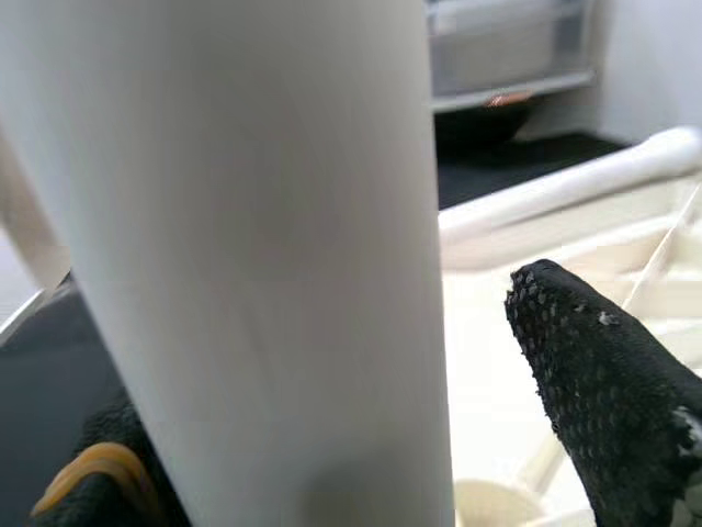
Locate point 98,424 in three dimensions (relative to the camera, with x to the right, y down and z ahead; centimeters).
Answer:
(-3.7, 2.4, 6.6)

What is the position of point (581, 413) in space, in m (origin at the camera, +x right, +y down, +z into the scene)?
(0.037, 0.025, 0.072)

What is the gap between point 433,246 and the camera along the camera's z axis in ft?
0.207

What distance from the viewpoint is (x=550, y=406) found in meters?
0.082

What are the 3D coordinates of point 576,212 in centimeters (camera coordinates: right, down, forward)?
(21.2, -4.6, 42.0)

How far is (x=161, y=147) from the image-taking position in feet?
0.158

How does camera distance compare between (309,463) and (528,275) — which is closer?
(309,463)

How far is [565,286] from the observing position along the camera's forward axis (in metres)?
0.082

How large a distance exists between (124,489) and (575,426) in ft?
0.228

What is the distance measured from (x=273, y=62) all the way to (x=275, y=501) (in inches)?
2.19

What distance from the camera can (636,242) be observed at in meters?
0.400

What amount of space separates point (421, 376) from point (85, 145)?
0.051 metres

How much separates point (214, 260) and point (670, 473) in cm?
6.3

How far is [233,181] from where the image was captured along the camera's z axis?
0.165 ft

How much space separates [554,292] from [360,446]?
4.6 centimetres

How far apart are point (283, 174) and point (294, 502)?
44 millimetres

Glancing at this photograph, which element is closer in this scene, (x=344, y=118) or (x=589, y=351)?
(x=344, y=118)

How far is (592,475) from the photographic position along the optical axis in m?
0.070

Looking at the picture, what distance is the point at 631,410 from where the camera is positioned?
2.44 inches

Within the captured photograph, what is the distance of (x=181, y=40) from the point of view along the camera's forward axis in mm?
45

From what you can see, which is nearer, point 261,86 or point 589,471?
point 261,86
